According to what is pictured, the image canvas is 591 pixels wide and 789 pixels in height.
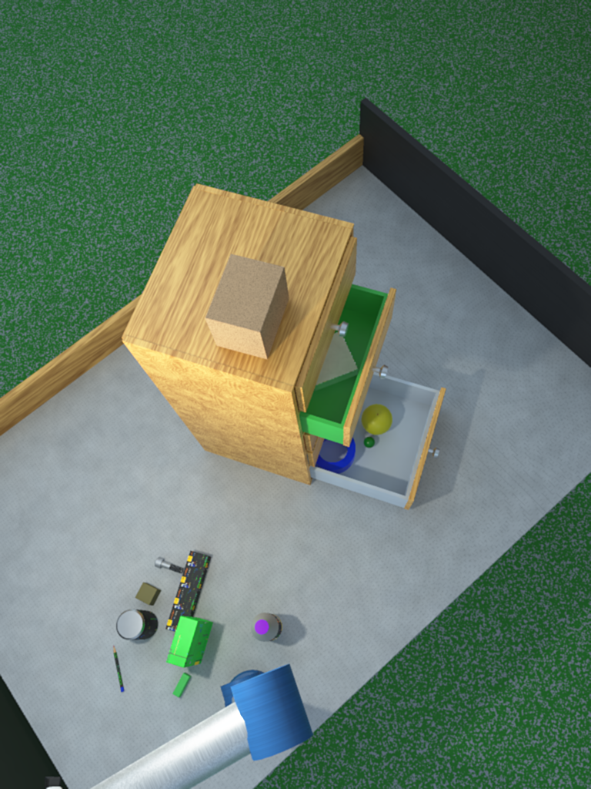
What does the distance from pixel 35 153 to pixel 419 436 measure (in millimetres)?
2324

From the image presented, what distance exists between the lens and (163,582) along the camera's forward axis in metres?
1.594

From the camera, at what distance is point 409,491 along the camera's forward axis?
4.991 feet

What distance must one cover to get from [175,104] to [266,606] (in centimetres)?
240.1

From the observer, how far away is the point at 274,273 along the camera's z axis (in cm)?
97.0

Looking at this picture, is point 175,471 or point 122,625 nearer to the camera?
point 122,625

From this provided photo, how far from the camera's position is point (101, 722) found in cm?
149.4

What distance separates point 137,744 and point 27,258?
2.042 meters

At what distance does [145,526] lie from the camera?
5.398 feet

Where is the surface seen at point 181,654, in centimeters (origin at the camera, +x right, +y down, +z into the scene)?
(-24.3, 55.3, 136.5)

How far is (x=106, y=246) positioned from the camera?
9.010 ft

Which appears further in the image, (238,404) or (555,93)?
(555,93)

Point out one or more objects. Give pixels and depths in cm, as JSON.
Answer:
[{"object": "box", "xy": [188, 589], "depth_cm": 154.9}]

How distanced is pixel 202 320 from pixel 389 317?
406mm

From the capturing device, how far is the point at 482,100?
2.883 meters

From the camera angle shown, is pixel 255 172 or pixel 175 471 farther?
pixel 255 172

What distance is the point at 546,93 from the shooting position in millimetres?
2872

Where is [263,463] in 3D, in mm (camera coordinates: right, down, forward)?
(-79, 171, 1597)
